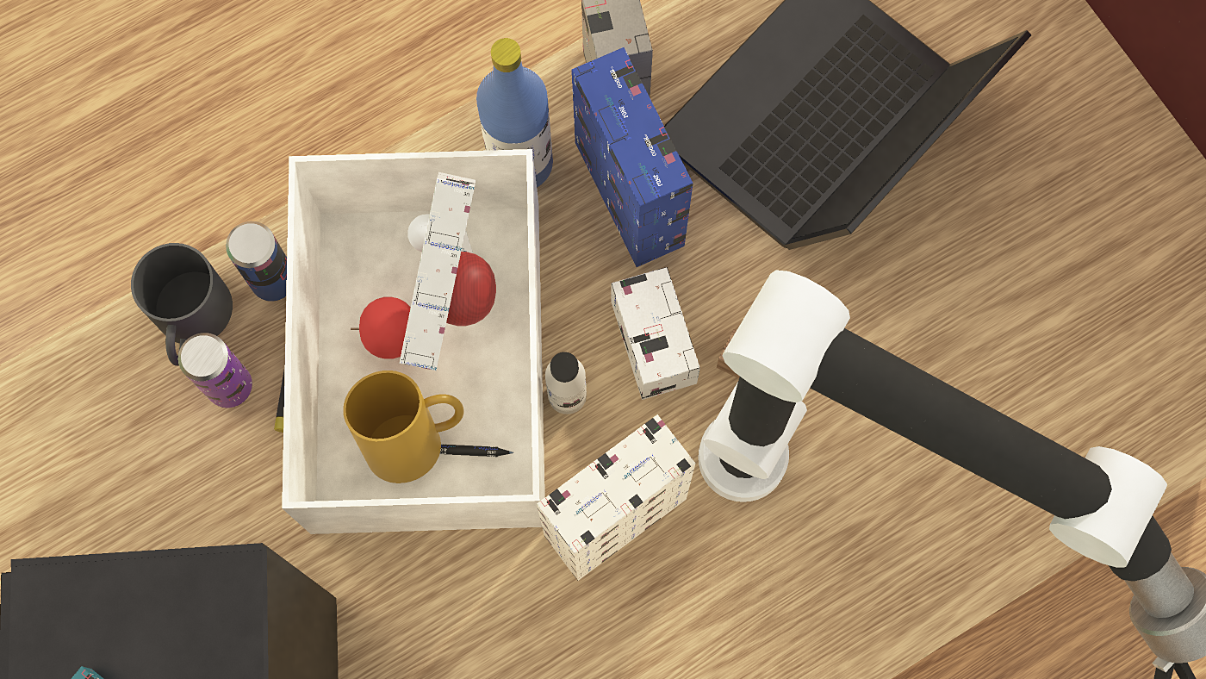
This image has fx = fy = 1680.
<question>From the camera, how far is the box near (617, 497)?
A. 0.89 metres
B. 5.78 metres
C. 1.66 metres
D. 3.10 metres</question>
<answer>C</answer>
<question>Checking: how far is the bottle near (515, 108) from my camera right now?
A. 1.76 metres
B. 0.84 metres</question>
<answer>A</answer>
<question>What's the camera's distance to the point at (319, 471)?
A. 1.88 metres
B. 1.06 metres</question>
<answer>A</answer>
<question>The marker near (473, 451) is how far from the camera?
A. 6.08 metres
B. 1.87 metres
C. 1.04 metres
D. 3.37 metres</question>
<answer>B</answer>
<question>Is the camera more than 3 metres away from the can near (214, 370)?
A. No
B. Yes</question>
<answer>A</answer>
<question>How far back from the lens is the point at (417, 480)?
A. 1.88 metres
B. 3.79 metres
C. 0.93 metres
D. 0.46 metres</question>
<answer>A</answer>
<question>Range to the point at (317, 598)?
A. 1.72 metres
B. 16.95 metres
C. 3.68 metres
D. 7.90 metres</question>
<answer>A</answer>
<question>Estimate the true distance between the box near (617, 497) and the point at (317, 598).
A. 0.17 metres
B. 0.65 metres
C. 0.33 metres</question>
<answer>C</answer>
